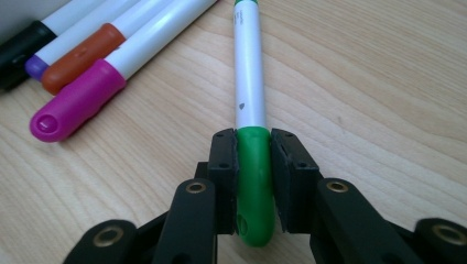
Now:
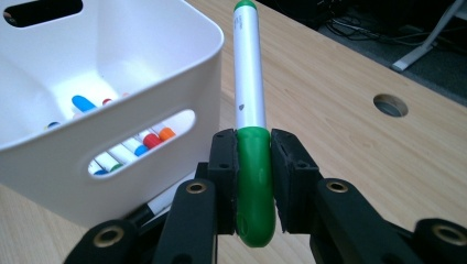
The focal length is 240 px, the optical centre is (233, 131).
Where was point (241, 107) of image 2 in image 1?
moved
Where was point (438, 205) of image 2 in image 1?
out of view
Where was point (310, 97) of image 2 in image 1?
out of view
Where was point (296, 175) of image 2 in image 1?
on the gripper
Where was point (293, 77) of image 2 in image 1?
out of view
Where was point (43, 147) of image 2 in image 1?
out of view
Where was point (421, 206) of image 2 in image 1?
out of view
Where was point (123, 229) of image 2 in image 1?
on the gripper
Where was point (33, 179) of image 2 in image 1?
out of view
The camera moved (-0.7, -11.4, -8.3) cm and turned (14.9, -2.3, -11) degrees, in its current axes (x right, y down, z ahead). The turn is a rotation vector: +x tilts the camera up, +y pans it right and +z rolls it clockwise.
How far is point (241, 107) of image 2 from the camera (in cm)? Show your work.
Same point in image 1: it moved, so can't triangulate
Estimated depth: about 10.5 cm
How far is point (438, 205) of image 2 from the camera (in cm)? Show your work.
Same point in image 1: out of view, so can't triangulate
Estimated depth: about 26.1 cm
